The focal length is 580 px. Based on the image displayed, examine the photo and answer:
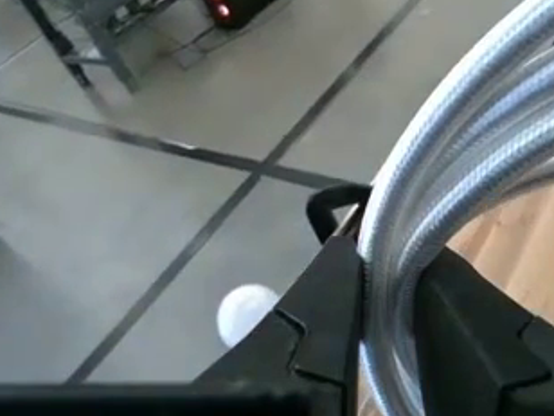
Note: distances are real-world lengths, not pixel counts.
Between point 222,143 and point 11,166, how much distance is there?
147.9 cm

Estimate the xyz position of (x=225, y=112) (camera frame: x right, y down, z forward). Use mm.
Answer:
(-253, -488, 2987)

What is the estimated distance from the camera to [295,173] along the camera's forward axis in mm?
2367

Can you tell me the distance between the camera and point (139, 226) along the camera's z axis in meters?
2.566

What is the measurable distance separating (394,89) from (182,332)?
4.442 ft

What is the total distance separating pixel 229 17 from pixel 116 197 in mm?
1463

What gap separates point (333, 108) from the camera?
2607mm

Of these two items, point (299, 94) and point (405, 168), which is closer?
point (405, 168)

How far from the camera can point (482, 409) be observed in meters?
0.067

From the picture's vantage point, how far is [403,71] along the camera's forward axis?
8.539ft

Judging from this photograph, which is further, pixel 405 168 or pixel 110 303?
pixel 110 303

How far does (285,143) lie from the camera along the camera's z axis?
8.381 ft

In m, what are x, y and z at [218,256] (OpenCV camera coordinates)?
(-0.208, 0.176, 2.194)

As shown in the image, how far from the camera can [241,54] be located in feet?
11.173

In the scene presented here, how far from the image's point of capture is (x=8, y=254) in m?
2.834

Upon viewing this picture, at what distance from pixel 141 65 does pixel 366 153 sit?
2.122 meters

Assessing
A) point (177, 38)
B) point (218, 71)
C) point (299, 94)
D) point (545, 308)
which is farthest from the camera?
point (177, 38)

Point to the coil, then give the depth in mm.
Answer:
(384,271), 95 mm
